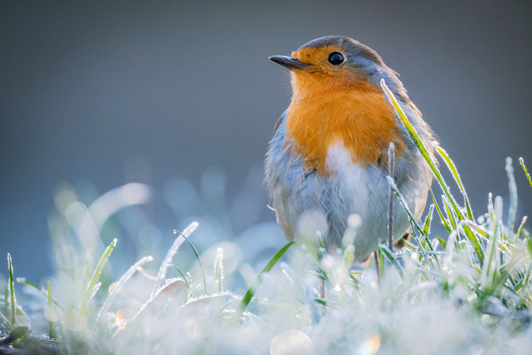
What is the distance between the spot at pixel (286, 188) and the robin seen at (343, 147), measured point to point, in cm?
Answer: 2.8 cm
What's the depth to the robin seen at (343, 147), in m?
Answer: 0.166 m
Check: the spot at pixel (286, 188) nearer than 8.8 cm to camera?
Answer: no
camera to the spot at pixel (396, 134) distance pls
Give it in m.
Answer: 0.168 m
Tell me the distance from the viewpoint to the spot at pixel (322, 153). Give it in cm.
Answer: 17.0 cm
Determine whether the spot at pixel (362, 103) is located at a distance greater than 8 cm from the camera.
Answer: yes
